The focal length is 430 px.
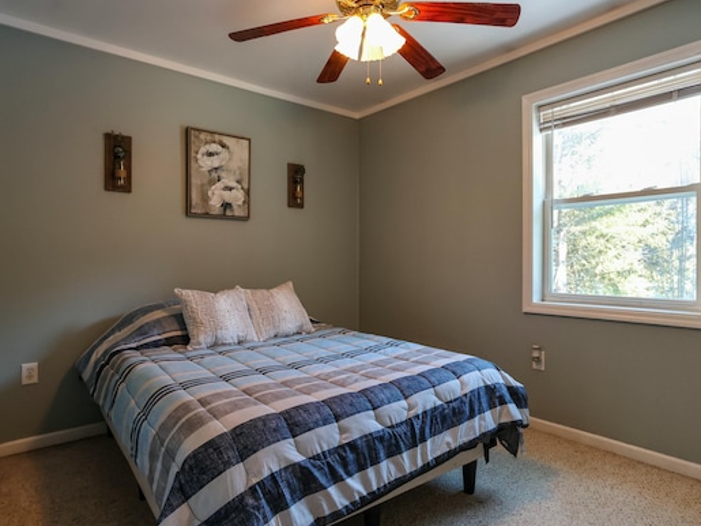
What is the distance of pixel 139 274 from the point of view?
9.63 ft

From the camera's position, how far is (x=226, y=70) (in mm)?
3175

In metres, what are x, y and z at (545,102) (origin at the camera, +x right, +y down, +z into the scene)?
(1.25, -1.03, 2.76)

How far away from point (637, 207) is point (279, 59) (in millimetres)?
2459

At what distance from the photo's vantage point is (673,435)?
2204 mm

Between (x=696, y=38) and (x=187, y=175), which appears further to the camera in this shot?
(x=187, y=175)

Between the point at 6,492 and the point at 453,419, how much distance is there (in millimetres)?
2164

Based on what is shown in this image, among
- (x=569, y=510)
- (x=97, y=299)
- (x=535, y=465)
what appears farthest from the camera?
(x=97, y=299)

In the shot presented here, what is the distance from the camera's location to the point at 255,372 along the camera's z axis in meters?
1.95

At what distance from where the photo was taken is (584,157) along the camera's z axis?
2678 millimetres

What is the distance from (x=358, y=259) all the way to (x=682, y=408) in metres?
2.65

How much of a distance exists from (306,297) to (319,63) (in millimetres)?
1848

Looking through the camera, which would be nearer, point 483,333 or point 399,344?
point 399,344

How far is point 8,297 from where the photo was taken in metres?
2.52

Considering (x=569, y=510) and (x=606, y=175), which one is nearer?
(x=569, y=510)

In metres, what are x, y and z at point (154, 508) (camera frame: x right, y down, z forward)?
(-0.68, 0.85, 1.49)

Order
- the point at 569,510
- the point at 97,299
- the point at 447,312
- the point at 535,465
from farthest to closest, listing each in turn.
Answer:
the point at 447,312, the point at 97,299, the point at 535,465, the point at 569,510

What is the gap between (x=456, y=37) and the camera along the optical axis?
271cm

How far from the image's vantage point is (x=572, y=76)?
2.60m

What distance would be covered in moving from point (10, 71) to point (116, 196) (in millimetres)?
845

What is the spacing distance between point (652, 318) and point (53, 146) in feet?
11.7

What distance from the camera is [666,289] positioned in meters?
2.30

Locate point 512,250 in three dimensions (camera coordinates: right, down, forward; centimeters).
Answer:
(110, -9, 289)
